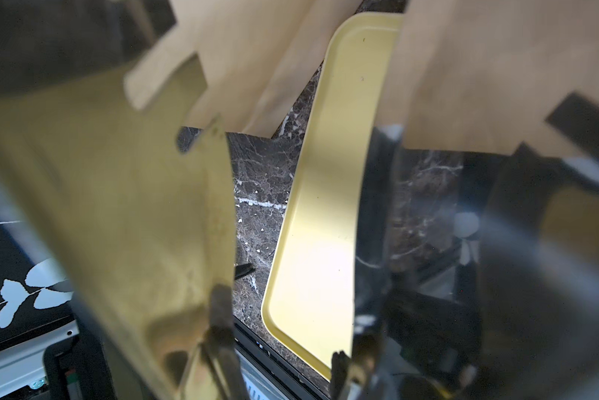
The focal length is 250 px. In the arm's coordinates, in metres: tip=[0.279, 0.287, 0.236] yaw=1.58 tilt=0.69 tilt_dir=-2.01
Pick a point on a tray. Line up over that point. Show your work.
Tray: at (308, 304)
Going straight down, the gripper lands at: (402, 242)
Offset right in the image ≈ -0.111 m
Offset up in the image ≈ -0.102 m
Image right, in the arm's axes = (cos(yaw), sin(yaw)) = (cos(1.58), sin(1.58)) = (-0.009, 1.000)
Image up, in the arm's axes = (-sin(yaw), cos(yaw)) = (-1.000, -0.009)
Move = offset right * image right + offset up * image up = -0.111 * (-0.009, 1.000) + (-0.102) * (-1.000, -0.009) = (0.103, -0.110) m
New position = tip + move = (0.279, 0.287) + (0.103, -0.110) = (0.382, 0.177) m
Distance to move = sqrt(0.103^2 + (-0.110)^2) = 0.151 m
Lined up already (within 0.02 m)? 0.151 >= 0.02, so no
